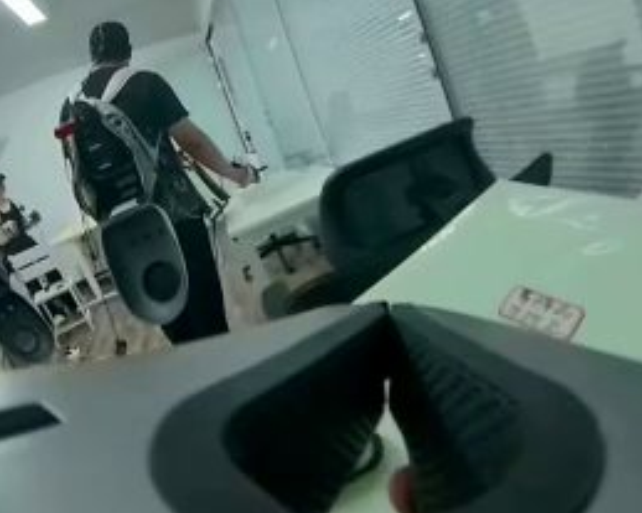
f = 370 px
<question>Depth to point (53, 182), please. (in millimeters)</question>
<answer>Approx. 4062 mm.</answer>
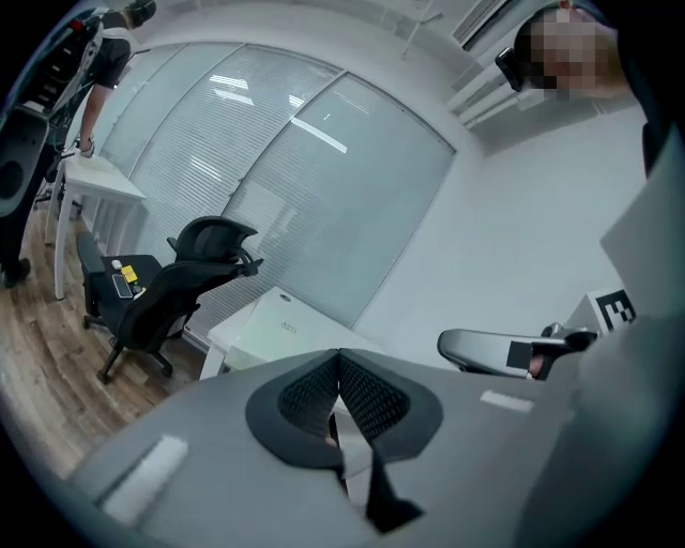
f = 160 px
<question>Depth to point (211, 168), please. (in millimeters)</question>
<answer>Approx. 738 mm.</answer>
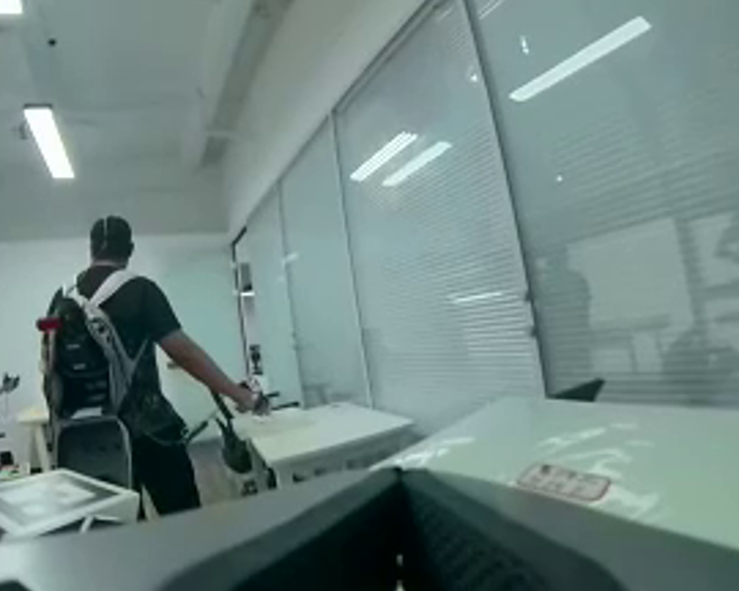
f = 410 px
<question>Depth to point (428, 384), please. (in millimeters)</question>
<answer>Approx. 1614 mm.</answer>
